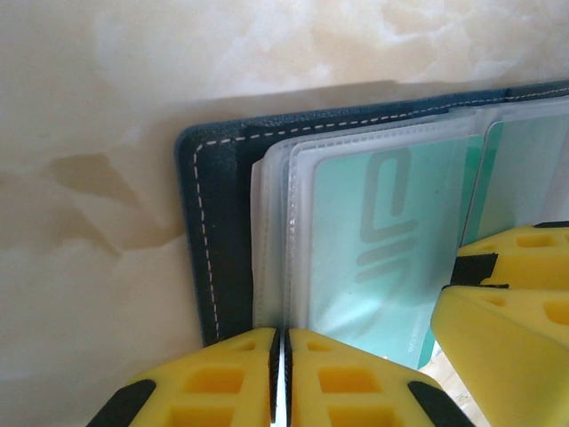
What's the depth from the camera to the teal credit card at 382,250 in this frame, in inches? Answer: 3.8 in.
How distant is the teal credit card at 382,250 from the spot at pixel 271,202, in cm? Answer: 3.8 cm.
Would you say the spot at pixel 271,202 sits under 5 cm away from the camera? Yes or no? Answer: No.
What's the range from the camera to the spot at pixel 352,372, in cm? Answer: 7.1 cm.
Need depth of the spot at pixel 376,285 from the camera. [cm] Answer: 10.0 cm.
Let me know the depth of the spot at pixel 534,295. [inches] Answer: 3.5 in.
